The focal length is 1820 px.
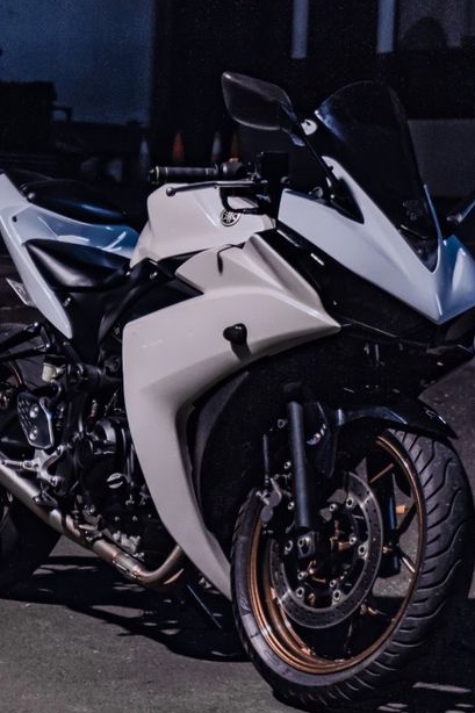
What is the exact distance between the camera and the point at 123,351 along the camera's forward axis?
4.99 m

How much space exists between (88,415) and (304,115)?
1166mm

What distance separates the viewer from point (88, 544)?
17.0 feet

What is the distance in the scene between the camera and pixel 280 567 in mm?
4693

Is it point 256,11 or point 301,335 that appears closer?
point 301,335

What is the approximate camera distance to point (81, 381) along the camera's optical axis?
5302 mm

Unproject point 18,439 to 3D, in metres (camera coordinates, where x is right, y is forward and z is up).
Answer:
(-0.67, 5.60, -0.25)

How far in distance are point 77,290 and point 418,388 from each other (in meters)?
1.14

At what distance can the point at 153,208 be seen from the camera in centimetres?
500

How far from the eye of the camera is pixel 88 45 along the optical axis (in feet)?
124

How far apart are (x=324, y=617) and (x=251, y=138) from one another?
1385 millimetres

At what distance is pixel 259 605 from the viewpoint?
470 cm

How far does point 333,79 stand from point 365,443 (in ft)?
89.5

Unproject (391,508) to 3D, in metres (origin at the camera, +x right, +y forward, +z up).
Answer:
(0.38, 4.56, -0.38)

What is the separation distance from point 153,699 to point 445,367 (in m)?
1.17

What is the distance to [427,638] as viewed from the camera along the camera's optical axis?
4359mm

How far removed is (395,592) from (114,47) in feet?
108

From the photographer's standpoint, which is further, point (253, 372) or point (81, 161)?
point (81, 161)

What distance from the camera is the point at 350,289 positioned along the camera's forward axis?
4.39 m

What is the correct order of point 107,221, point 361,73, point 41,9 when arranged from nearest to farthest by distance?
point 107,221 < point 361,73 < point 41,9

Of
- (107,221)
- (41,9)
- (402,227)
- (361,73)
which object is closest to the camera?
(402,227)

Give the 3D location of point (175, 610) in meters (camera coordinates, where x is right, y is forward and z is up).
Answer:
(-0.19, 5.66, -0.78)
